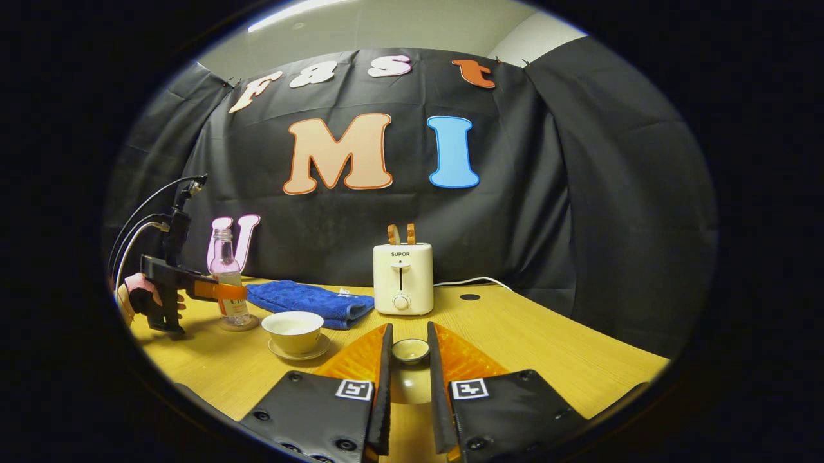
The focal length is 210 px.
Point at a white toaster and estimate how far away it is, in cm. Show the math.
Pixel: (402, 261)
Endpoints: (373, 279), (432, 279)
Apparent size = 432 - 373 = 59 px
True size ≈ 12.8 cm
Depth = focal length * true size / apparent size = 210 * 12.8 / 59 = 45.6 cm
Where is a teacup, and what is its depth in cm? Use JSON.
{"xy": [293, 326], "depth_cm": 24.3}
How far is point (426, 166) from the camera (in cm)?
67.0
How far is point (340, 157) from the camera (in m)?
0.65
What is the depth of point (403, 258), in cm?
41.7
